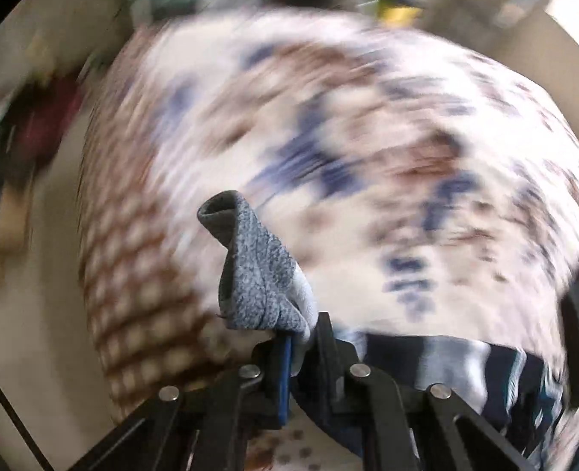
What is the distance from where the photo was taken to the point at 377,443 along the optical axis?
0.141ft

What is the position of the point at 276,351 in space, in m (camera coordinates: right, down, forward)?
(-0.005, 0.041, 0.086)

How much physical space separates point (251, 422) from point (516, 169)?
1.615ft

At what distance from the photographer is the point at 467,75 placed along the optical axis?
388 millimetres

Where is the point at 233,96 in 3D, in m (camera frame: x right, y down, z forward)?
(-0.070, -0.171, 0.285)

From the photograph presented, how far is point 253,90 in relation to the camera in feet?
0.943

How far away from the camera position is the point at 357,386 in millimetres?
67

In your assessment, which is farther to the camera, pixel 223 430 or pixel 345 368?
pixel 345 368

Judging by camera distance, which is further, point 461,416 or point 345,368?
point 345,368

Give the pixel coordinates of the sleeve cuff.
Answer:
(256, 277)

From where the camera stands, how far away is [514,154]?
0.320 metres

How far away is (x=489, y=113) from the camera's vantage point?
34.6cm

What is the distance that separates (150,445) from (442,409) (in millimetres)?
79

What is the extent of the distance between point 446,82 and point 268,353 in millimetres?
489

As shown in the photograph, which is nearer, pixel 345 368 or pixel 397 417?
pixel 397 417

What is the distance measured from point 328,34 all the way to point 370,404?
17.13 inches

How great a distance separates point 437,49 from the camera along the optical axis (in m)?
0.404

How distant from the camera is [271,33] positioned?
29.2 centimetres
